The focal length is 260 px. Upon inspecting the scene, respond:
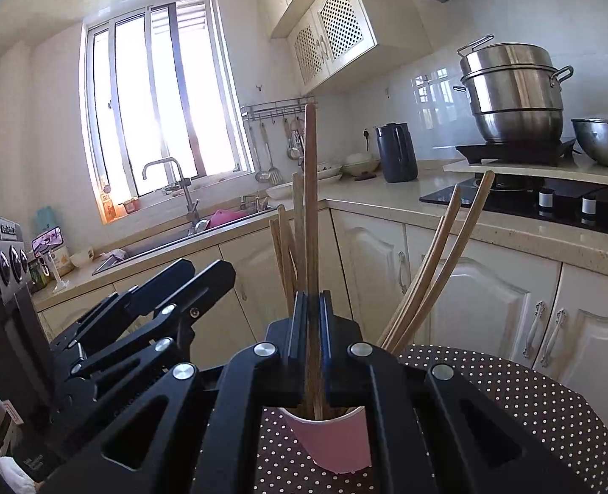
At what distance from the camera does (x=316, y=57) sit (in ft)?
3.46

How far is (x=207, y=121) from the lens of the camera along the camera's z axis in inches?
51.60

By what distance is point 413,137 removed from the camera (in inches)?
44.90

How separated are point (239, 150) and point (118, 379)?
1.48 m

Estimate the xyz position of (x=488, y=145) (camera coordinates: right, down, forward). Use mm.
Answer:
(417, -226, 451)

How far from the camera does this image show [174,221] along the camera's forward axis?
1.24 meters

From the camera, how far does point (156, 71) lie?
43.27 inches

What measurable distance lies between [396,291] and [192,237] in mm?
714

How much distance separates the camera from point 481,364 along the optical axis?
9.08 inches

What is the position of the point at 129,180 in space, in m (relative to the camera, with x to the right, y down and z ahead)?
(-0.990, -0.361, 1.199)

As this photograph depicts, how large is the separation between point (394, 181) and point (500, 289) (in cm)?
63.8

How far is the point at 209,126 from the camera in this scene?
1.32m

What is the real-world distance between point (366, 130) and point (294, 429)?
5.086ft

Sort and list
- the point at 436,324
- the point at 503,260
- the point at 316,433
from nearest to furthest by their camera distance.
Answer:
the point at 316,433 < the point at 503,260 < the point at 436,324

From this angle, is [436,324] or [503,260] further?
[436,324]

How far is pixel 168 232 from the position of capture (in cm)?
124.2

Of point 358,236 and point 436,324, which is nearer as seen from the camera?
point 436,324
